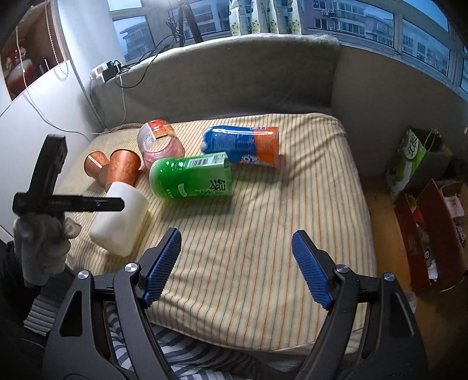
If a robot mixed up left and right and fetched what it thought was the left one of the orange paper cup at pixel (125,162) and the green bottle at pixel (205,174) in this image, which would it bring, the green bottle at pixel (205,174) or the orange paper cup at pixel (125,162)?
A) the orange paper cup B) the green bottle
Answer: B
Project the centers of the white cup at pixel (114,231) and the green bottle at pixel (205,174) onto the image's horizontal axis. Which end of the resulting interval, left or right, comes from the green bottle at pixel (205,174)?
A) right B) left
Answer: A
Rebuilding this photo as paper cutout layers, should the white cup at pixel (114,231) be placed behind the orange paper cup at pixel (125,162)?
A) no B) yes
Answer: A
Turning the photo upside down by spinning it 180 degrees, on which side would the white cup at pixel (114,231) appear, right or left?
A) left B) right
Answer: B
